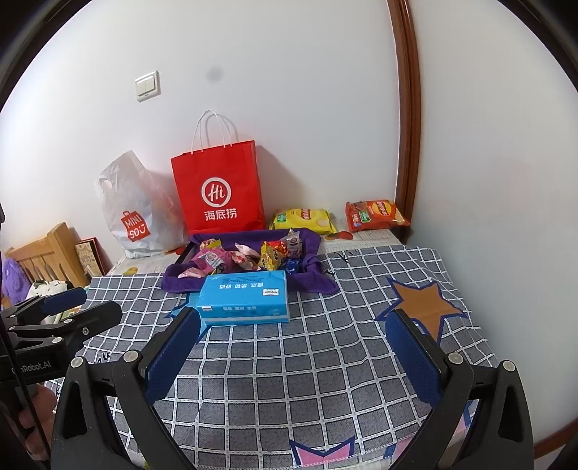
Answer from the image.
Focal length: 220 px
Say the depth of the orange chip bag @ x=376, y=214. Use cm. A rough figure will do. 65cm
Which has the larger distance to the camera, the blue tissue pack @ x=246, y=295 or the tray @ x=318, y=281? the tray
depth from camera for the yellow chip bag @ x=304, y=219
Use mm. 639mm
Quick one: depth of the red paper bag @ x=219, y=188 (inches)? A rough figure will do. 22in
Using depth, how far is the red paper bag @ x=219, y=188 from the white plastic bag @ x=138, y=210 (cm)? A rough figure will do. 25cm
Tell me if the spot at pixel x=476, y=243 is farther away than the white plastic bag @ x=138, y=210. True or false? false
